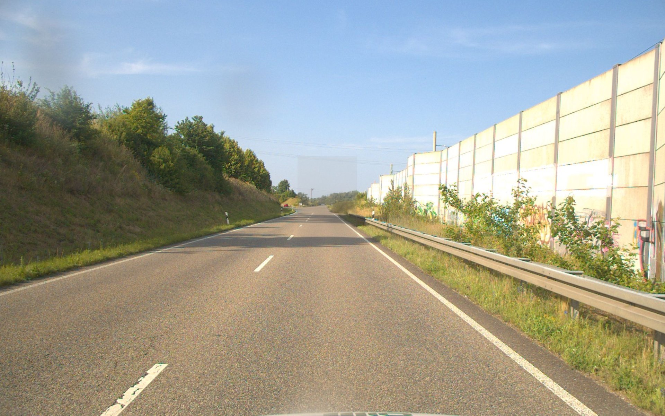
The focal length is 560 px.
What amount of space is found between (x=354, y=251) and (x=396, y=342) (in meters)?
12.6

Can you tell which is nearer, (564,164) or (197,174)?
(564,164)

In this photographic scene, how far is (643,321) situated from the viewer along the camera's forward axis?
554cm

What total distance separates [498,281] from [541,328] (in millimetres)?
4212

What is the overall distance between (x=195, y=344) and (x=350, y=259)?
10.1 meters

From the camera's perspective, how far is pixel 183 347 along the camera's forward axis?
236 inches

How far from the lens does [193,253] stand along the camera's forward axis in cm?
1742

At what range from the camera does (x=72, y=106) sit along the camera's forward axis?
30926 mm

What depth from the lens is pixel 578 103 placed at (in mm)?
22386

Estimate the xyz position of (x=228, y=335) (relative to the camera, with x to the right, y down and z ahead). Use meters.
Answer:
(-1.29, 1.47, 6.62)

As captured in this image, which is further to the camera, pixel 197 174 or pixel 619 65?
pixel 197 174

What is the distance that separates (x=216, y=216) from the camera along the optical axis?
46.9m

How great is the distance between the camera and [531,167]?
2746cm

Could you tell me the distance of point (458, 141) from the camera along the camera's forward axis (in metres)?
44.3

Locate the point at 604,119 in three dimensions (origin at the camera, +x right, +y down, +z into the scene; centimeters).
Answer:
(959, -292, 2013)

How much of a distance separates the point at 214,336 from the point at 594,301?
176 inches

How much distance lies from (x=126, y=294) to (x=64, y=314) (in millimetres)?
1832

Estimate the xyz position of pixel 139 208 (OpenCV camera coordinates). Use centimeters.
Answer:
(-1090, 18, 3075)

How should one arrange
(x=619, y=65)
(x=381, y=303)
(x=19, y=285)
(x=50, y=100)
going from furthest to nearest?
1. (x=50, y=100)
2. (x=619, y=65)
3. (x=19, y=285)
4. (x=381, y=303)

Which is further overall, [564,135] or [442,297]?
[564,135]

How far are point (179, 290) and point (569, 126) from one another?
18.7m

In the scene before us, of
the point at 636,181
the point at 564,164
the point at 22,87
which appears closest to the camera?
the point at 636,181

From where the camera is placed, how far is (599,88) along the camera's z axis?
2065 centimetres
